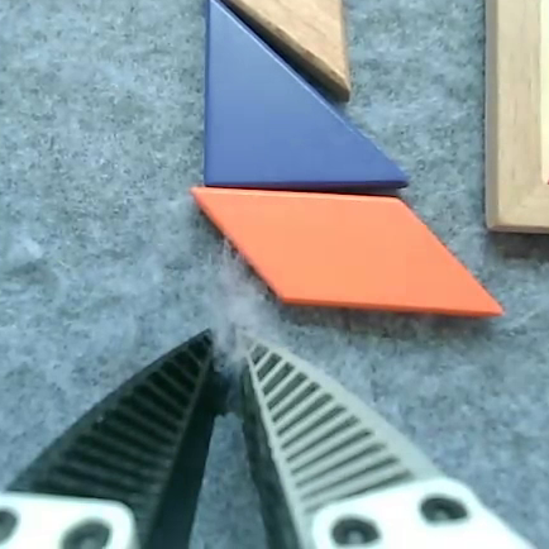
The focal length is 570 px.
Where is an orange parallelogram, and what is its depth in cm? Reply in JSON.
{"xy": [347, 252], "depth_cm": 12.5}
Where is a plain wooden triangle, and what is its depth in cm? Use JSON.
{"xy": [290, 6], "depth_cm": 13.3}
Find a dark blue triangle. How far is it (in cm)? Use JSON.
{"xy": [271, 119], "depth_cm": 13.1}
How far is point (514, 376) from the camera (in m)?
0.130
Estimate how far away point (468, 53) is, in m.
0.139
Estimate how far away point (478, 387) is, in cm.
13.0
